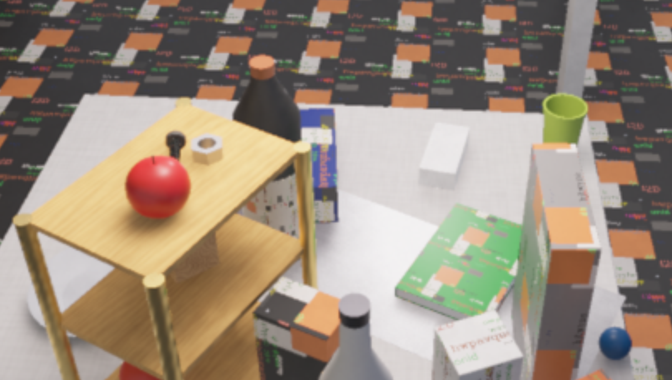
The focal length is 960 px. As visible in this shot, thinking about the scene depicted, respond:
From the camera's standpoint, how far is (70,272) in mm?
1361

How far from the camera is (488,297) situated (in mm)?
1278

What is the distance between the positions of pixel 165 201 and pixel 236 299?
19.3cm

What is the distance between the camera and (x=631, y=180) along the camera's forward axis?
8.422ft

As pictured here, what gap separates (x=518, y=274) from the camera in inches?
47.35

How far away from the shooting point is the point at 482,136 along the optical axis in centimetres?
159.2

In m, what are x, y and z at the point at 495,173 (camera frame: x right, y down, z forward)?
(0.255, -0.026, 1.515)

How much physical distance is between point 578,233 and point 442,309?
1.133 feet

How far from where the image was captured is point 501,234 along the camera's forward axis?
1.374m

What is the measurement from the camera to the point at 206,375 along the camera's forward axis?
1.208 metres

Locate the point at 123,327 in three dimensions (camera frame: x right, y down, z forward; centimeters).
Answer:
(-23.0, 15.0, 107.7)

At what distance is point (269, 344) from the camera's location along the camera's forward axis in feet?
3.596

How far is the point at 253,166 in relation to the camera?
1053 mm

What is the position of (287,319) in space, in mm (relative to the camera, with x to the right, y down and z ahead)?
(-52, 142, 1065)
